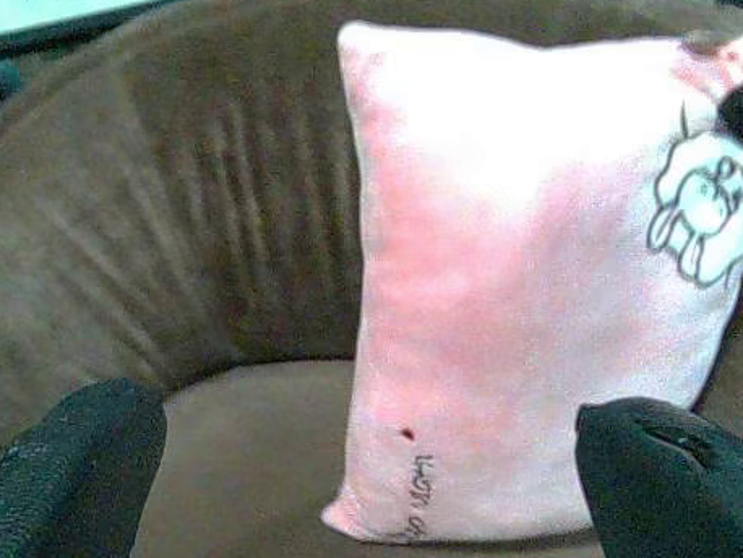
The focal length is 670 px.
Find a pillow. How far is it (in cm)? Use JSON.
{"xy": [516, 299], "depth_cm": 39.0}
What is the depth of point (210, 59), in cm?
63.1
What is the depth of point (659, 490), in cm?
7.9
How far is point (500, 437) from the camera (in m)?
0.444
